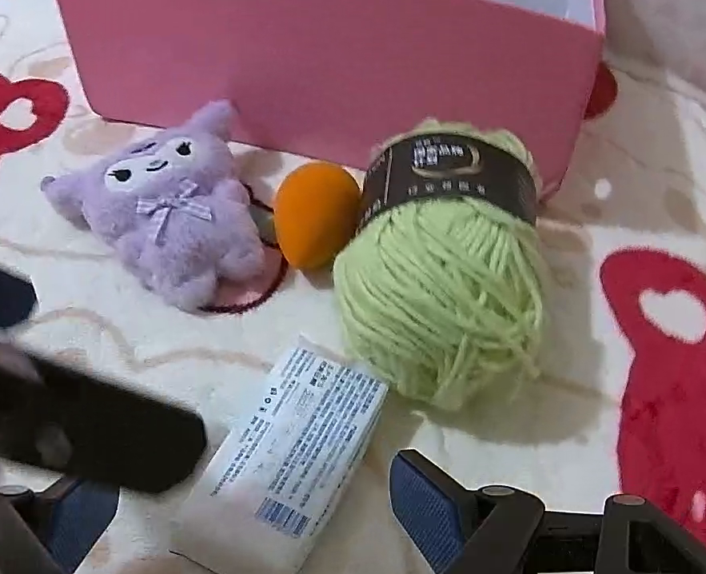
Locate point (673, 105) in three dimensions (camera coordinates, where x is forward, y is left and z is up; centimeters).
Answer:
(37.4, -23.6, 13.2)

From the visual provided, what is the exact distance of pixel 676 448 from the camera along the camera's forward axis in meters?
0.209

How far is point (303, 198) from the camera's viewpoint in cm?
25.0

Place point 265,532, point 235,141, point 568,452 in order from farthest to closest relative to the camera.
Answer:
point 235,141, point 568,452, point 265,532

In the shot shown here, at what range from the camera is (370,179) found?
0.231 meters

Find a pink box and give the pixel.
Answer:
[332, 47]

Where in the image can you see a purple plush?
(172, 211)

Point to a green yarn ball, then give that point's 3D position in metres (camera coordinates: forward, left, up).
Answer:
(444, 271), at (0.176, -0.027, 0.005)

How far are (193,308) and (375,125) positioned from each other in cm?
12.5

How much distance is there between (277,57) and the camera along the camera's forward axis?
0.883 feet

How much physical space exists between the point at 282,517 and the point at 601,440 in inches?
4.93

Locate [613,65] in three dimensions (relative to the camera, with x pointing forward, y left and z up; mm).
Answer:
(405, -204, 169)

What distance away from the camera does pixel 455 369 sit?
186mm

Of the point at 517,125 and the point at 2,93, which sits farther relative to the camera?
the point at 2,93

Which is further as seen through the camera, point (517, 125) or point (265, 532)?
point (517, 125)

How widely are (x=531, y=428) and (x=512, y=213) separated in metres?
0.079

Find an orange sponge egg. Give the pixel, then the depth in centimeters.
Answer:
(317, 213), 24.8 centimeters

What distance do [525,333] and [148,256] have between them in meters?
0.151

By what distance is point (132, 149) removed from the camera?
269 millimetres

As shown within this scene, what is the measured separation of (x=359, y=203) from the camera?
9.21 inches

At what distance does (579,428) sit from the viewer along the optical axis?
0.215 meters
